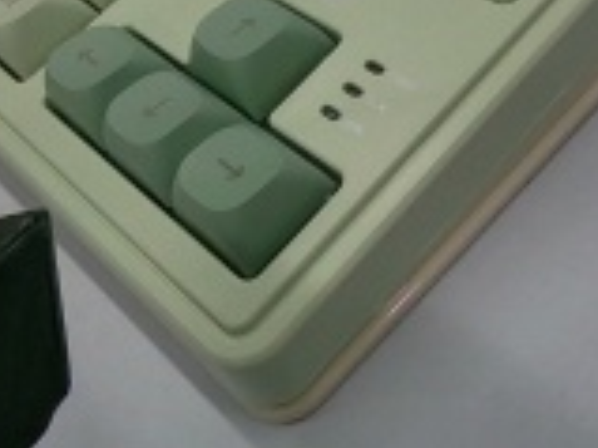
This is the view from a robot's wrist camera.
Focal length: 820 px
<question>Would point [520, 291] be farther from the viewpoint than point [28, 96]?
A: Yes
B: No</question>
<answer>B</answer>
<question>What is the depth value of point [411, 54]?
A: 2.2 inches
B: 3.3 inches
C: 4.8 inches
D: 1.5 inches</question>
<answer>C</answer>
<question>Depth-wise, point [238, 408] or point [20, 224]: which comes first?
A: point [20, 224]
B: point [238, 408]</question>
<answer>A</answer>
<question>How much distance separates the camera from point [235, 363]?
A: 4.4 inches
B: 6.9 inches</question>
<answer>A</answer>
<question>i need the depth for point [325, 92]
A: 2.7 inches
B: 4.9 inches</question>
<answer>B</answer>
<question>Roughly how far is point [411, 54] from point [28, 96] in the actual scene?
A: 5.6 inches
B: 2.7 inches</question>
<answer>B</answer>
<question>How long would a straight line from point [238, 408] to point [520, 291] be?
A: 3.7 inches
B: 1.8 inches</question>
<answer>B</answer>
